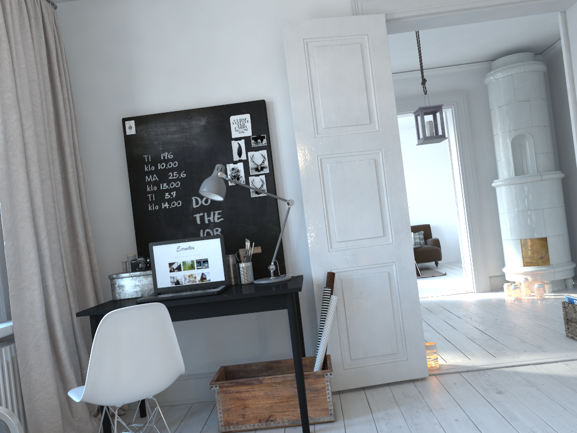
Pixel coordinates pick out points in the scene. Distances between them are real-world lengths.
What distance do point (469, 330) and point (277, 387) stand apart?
2.33 meters

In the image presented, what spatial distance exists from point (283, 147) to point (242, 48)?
0.71 meters

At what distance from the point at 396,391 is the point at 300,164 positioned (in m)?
1.50

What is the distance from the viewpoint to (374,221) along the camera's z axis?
3.15 meters

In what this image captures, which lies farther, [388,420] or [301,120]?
[301,120]

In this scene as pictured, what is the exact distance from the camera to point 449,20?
11.0 feet

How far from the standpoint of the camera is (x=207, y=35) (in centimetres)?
331

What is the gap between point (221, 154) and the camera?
3.25 m

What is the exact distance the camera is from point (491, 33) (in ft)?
16.9

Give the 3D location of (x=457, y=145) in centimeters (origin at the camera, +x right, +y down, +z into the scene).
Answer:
(210, -99, 621)

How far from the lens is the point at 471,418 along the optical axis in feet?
8.26

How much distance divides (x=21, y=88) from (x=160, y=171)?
93 centimetres

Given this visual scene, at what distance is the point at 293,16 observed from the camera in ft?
10.8

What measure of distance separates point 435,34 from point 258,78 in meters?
2.55

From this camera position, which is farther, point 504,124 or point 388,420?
point 504,124

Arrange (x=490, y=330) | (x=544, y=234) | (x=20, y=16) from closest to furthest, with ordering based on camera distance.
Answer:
1. (x=20, y=16)
2. (x=490, y=330)
3. (x=544, y=234)

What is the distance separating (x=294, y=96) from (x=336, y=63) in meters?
0.34

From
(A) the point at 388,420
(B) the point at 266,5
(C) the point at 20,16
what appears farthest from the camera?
(B) the point at 266,5

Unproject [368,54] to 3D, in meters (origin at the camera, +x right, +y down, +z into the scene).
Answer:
(0.51, -1.09, 3.17)

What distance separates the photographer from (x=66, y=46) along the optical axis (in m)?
3.35

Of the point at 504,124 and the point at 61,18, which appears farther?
the point at 504,124

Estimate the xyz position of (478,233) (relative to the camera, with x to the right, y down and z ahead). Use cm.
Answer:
(234, 10, 616)

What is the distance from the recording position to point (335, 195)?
313 centimetres
